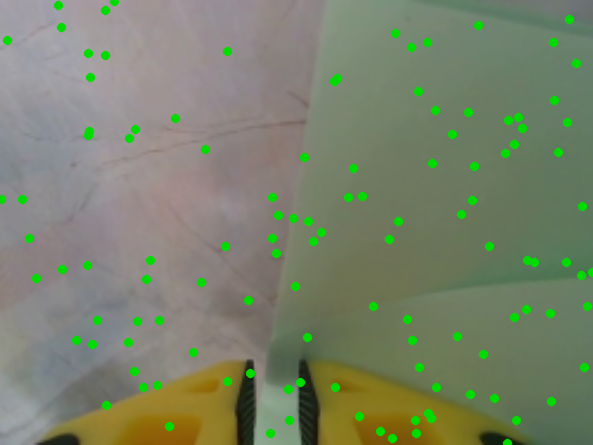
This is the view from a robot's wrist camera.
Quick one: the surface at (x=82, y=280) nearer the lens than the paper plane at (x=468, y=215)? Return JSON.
{"result": false}
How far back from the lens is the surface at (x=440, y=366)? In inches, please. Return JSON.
{"result_in": 2.9}
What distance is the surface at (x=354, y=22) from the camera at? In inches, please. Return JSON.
{"result_in": 2.4}
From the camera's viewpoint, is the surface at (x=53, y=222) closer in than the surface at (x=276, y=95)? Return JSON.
{"result": false}
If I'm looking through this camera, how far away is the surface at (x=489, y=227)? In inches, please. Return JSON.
{"result_in": 2.4}
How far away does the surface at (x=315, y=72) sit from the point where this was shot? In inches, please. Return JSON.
{"result_in": 2.7}
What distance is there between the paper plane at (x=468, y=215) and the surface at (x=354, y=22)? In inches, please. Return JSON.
{"result_in": 1.1}
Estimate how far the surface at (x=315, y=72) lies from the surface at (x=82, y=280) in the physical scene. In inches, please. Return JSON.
{"result_in": 4.1}
